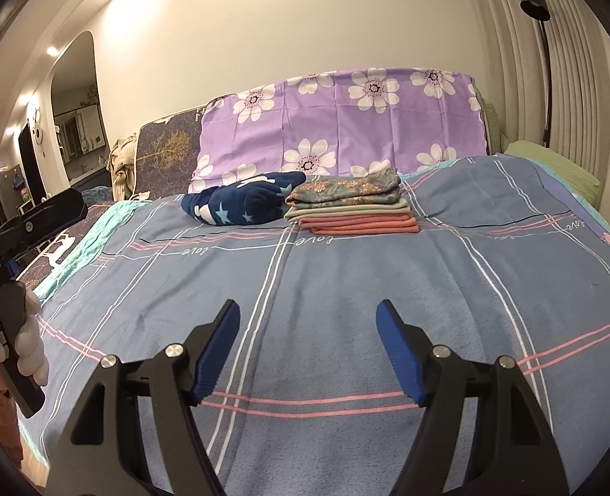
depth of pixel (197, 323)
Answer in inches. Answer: 11.6
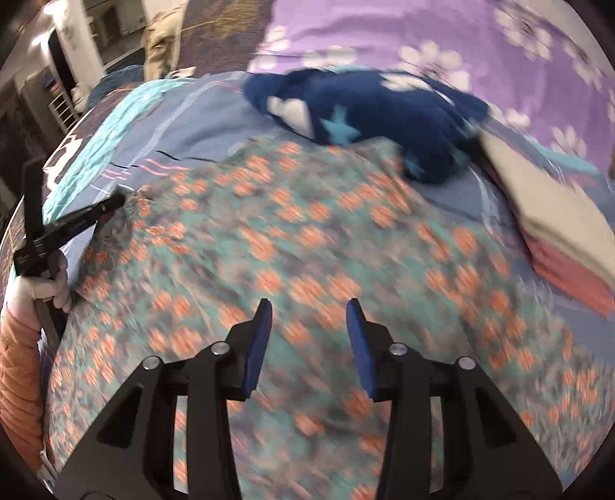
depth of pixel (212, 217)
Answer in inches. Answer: 8.3
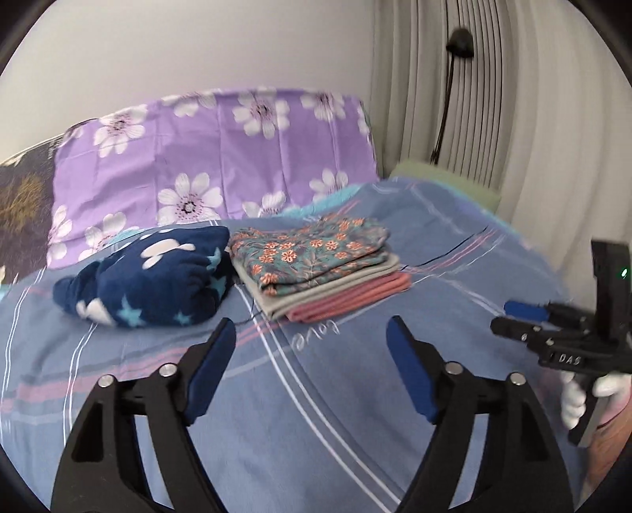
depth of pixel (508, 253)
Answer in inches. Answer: 18.8
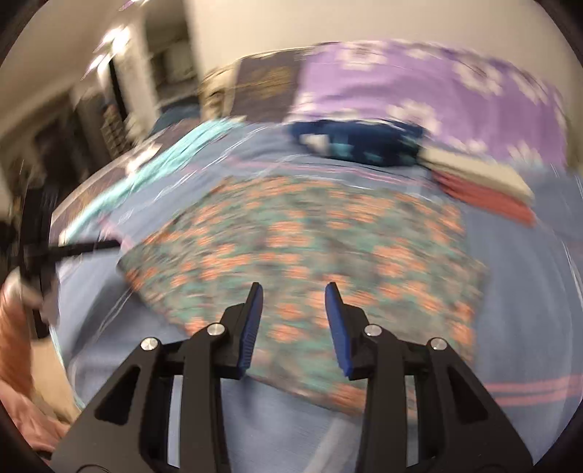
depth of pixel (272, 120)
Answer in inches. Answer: 42.4
